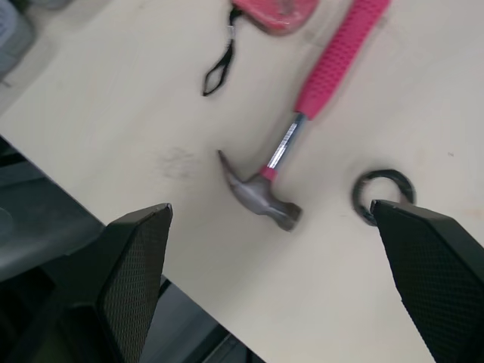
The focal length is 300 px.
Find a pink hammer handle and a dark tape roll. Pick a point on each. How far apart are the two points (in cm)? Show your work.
Pink hammer handle: at (333, 64), depth ≈ 19.6 cm
Dark tape roll: at (407, 192), depth ≈ 20.1 cm
Gap across the image ≈ 10.0 cm
Depth gap = 20.1 − 19.6 = 0.5 cm
Total distance = √(gap across the image² + depth gap²) = √(10.0² + 0.5²) = 10.0 cm
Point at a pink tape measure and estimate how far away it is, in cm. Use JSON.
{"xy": [277, 17], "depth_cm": 20.1}
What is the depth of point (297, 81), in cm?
21.4
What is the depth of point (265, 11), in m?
0.202
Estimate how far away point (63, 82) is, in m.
0.206
